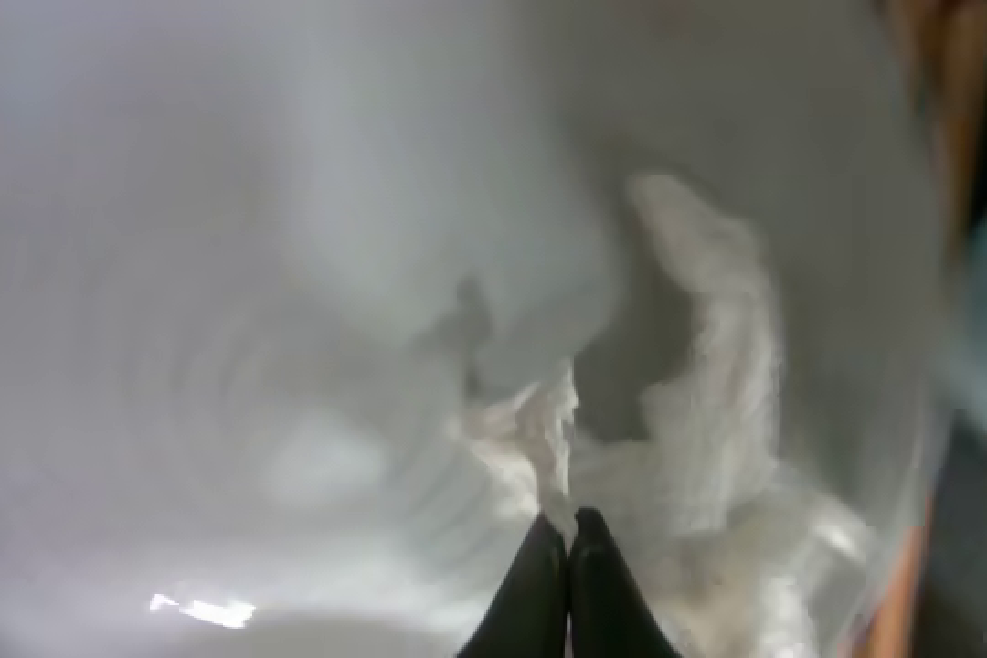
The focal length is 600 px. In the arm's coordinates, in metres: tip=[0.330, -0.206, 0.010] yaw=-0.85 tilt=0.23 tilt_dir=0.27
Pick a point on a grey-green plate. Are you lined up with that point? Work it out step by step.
Grey-green plate: pixel (245, 275)
Where the gripper would land: (563, 507)
Error right in the image ≈ -0.051 m
Error up in the image ≈ 0.041 m
Image right, in the arm's axes = (cos(yaw), sin(yaw)) = (cos(-0.85), sin(-0.85)) = (0.660, -0.751)
Image up, in the arm's axes = (-sin(yaw), cos(yaw)) = (0.751, 0.660)
Move = error right × image right + error up × image up = -0.051 × (0.660, -0.751) + 0.041 × (0.751, 0.660) = (-0.003, 0.065) m
Goal = tip + move = (0.330, -0.206) + (-0.003, 0.065) = (0.327, -0.141) m
Length of the move = √((-0.003)² + 0.065²) = 0.065 m
Lined up (within 0.02 m)? 0.065 ≥ 0.02, so no
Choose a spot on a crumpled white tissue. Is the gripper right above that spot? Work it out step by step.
Crumpled white tissue: pixel (710, 403)
Where the gripper would land: (563, 507)
Error right in the image ≈ 0.025 m
Error up in the image ≈ 0.018 m
Image right, in the arm's axes = (cos(yaw), sin(yaw)) = (cos(-0.85), sin(-0.85)) = (0.660, -0.751)
Image up, in the arm's axes = (-sin(yaw), cos(yaw)) = (0.751, 0.660)
Move = error right × image right + error up × image up = 0.025 × (0.660, -0.751) + 0.018 × (0.751, 0.660) = (0.030, -0.007) m
Goal = tip + move = (0.330, -0.206) + (0.030, -0.007) = (0.360, -0.213) m
Length of the move = √(0.030² + (-0.007)²) = 0.031 m
Lined up (within 0.02 m)? 0.031 ≥ 0.02, so no
